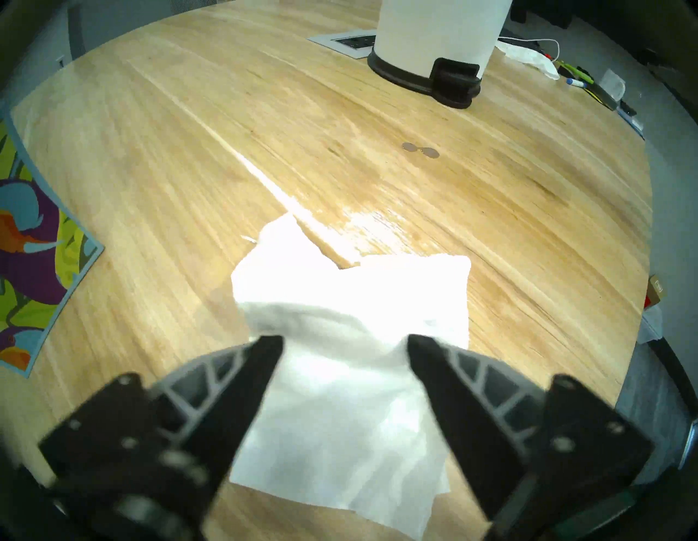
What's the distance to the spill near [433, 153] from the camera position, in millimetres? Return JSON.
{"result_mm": 263}
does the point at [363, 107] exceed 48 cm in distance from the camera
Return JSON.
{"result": false}
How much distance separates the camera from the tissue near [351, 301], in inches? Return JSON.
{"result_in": 4.5}
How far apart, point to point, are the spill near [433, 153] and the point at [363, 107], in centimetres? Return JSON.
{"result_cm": 10.2}
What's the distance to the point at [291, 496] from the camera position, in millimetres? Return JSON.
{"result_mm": 112}
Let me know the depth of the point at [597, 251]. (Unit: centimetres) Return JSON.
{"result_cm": 22.7}
